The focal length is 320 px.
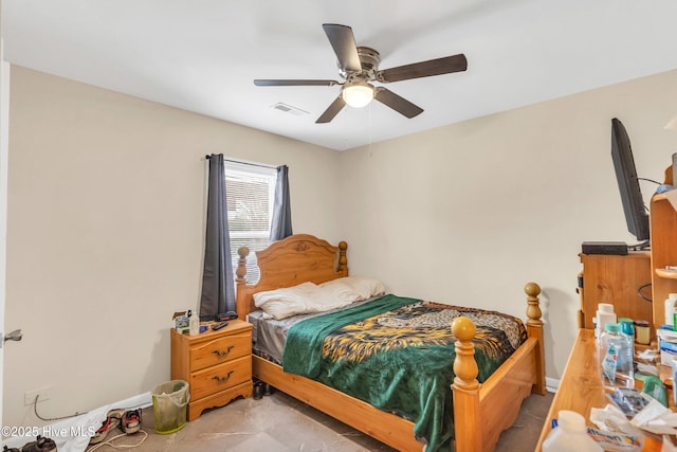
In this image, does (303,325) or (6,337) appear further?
(303,325)

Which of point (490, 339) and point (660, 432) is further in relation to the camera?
point (490, 339)

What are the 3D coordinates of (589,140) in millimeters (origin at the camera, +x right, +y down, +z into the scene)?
(2025, -691, 2543)

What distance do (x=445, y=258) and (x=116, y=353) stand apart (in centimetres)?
307

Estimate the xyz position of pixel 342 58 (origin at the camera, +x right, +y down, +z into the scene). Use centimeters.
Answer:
(2, -86, 162)

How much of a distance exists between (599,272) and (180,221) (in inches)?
121

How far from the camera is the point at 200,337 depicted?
2438 millimetres

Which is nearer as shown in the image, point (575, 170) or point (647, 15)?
point (647, 15)

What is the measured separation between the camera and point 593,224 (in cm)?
253

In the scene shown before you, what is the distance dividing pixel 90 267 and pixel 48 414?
1005 millimetres

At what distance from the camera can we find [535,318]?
2576 mm

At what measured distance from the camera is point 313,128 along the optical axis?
340 centimetres

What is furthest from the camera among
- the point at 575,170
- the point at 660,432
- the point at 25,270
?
the point at 575,170

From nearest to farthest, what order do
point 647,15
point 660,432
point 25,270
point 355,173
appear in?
point 660,432
point 647,15
point 25,270
point 355,173

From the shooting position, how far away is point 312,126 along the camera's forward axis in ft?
10.9

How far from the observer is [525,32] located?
1811 millimetres

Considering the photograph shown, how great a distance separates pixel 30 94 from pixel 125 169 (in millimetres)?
701

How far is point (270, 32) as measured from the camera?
178cm

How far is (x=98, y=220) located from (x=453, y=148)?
3.25 metres

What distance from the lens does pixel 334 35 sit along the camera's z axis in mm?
1434

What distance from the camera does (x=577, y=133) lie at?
2594mm

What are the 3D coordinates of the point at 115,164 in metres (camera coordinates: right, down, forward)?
(-1.75, -0.48, 2.48)

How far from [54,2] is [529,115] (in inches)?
132
